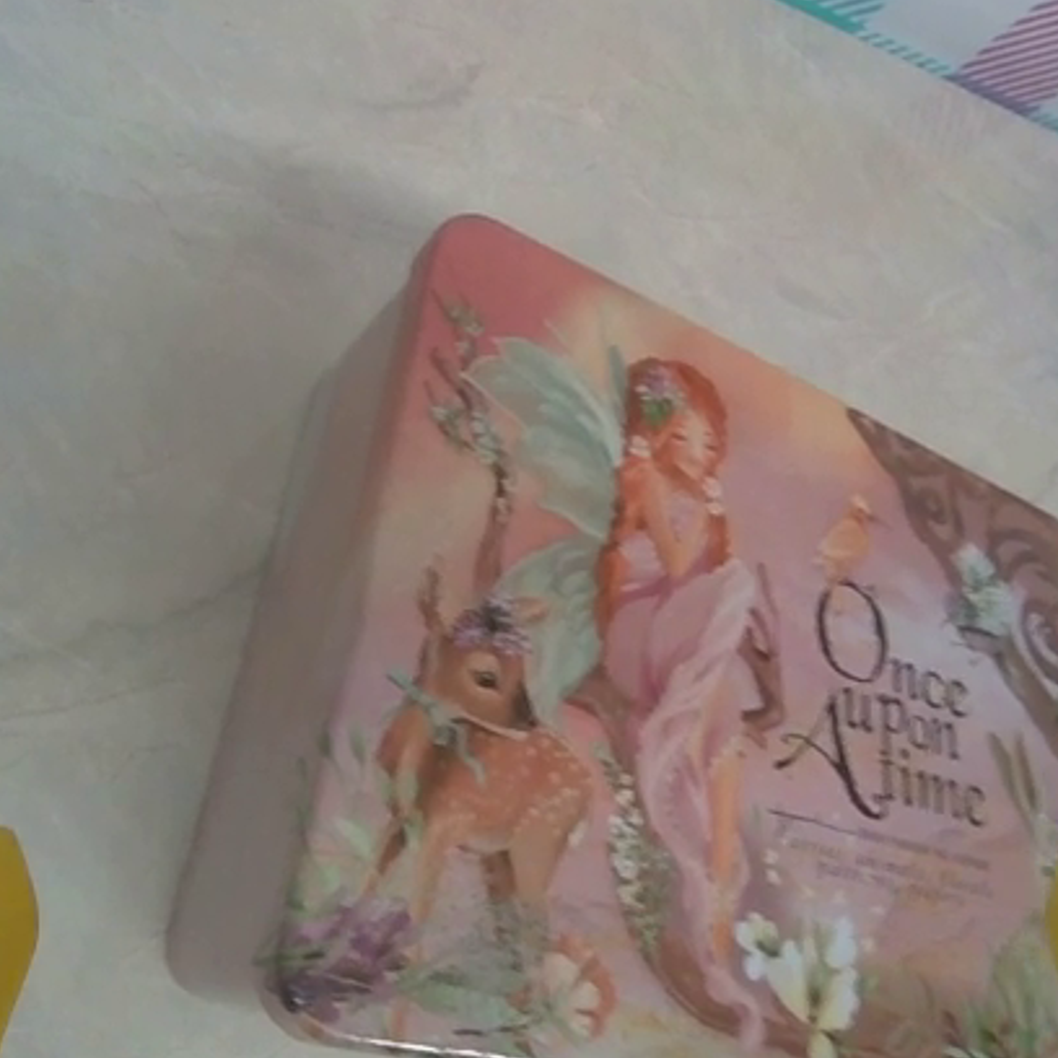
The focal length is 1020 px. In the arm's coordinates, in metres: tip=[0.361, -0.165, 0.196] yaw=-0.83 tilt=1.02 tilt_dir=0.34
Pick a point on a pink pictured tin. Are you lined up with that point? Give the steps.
Pink pictured tin: at (665, 745)
Where the gripper would land if lowered straight down: (114, 946)
Offset right in the picture ~ 0.090 m
Offset up in the picture ~ 0.039 m
Picture right, in the arm's axes = (cos(yaw), sin(yaw)) = (cos(-0.83), sin(-0.83)) = (0.675, -0.738)
Picture up, in the arm's axes = (-sin(yaw), cos(yaw)) = (0.738, 0.675)
Move = offset right * picture right + offset up * picture up = 0.090 * (0.675, -0.738) + 0.039 * (0.738, 0.675) = (0.090, -0.040) m
Goal = tip + move = (0.361, -0.165) + (0.090, -0.040) = (0.451, -0.205) m
Length of the move = sqrt(0.090**2 + (-0.040)**2) = 0.098 m
Lined up (within 0.02 m)? 0.098 >= 0.02, so no
